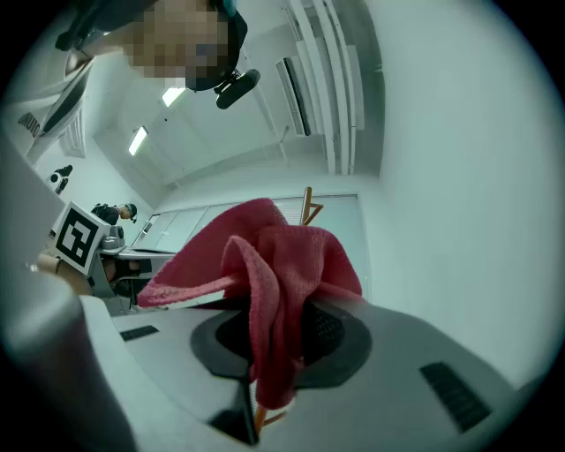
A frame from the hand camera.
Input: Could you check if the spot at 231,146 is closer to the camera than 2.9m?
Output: Yes
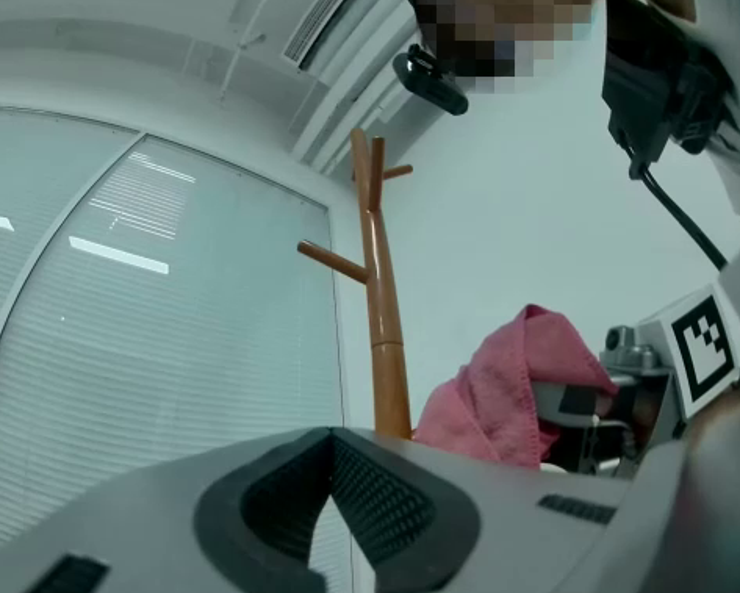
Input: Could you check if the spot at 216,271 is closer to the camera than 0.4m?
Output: No
